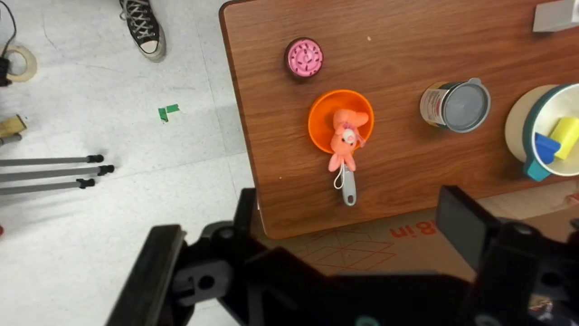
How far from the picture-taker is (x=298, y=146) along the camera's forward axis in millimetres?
475

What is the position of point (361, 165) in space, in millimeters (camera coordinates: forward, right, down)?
(491, 108, 3)

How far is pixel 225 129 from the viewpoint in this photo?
121.4cm

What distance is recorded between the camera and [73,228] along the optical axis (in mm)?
1228

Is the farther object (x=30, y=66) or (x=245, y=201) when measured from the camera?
(x=30, y=66)

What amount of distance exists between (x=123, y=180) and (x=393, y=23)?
43.18 inches

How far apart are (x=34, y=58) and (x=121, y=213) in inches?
23.23

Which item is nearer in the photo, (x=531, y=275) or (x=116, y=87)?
(x=531, y=275)

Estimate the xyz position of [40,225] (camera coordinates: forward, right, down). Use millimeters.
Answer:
(1212, -905, 228)

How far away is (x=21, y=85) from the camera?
43.35 inches

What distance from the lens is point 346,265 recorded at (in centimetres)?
44.2

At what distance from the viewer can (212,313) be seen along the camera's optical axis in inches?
54.61

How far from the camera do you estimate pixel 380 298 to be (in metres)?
0.085

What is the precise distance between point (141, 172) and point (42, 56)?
0.485 meters

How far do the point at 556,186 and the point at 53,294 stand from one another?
5.252 feet

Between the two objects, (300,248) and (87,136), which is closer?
(300,248)

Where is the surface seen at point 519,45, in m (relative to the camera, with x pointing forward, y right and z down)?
(0.470, 0.327, -0.167)

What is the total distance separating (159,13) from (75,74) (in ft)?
1.144

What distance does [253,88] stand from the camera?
45.0 centimetres

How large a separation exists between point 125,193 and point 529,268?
1.316m

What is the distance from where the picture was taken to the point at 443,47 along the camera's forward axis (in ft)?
1.513

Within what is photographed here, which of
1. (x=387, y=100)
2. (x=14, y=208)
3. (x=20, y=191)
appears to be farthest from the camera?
(x=14, y=208)

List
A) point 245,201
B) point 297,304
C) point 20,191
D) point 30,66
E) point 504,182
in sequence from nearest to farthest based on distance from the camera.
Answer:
point 297,304 < point 245,201 < point 504,182 < point 20,191 < point 30,66
